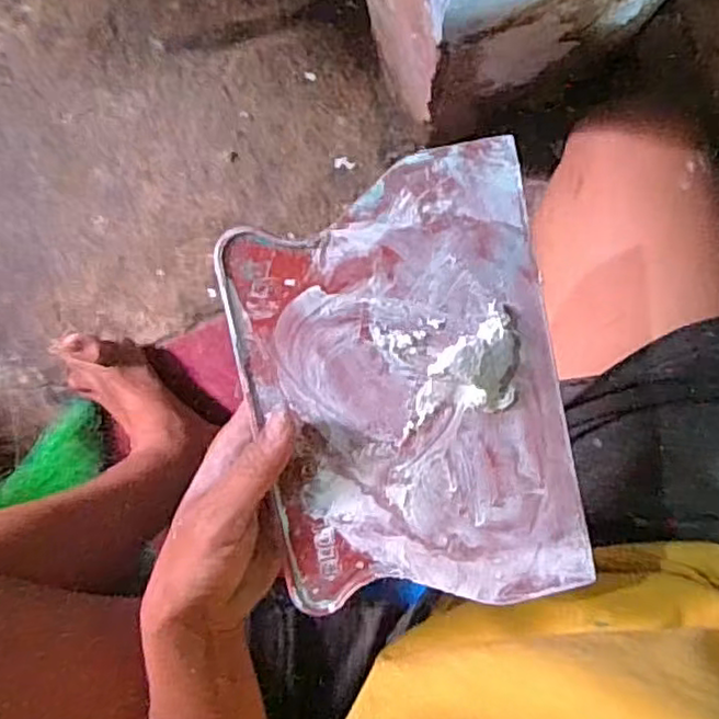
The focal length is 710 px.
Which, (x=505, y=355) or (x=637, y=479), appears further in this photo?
(x=637, y=479)

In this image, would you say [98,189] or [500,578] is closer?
[500,578]

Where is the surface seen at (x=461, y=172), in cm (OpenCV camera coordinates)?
(4.6, -8.5, 32.1)

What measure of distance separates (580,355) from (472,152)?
0.205m

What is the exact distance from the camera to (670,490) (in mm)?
451

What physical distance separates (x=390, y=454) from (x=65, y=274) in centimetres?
53.8

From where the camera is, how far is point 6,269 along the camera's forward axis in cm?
74.6

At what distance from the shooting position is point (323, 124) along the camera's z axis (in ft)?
2.359

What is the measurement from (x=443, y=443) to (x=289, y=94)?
514mm

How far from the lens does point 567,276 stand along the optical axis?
488mm

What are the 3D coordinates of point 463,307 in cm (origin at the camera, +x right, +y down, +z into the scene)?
(4.8, -2.4, 32.7)

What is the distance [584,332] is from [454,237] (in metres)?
0.192

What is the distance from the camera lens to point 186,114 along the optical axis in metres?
0.733

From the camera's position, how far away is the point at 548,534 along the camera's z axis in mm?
339

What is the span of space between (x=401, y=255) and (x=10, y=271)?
0.575 m

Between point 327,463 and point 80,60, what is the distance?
625mm

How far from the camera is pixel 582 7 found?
45.1 cm

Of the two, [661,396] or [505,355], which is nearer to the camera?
[505,355]

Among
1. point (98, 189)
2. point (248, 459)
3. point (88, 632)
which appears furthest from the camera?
point (98, 189)

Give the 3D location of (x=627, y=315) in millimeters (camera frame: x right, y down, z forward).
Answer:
(176, -29, 466)

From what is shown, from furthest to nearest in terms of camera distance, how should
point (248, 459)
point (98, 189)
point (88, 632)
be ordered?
point (98, 189) → point (88, 632) → point (248, 459)

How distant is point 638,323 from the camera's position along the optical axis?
463 mm

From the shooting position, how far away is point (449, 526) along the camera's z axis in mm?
334
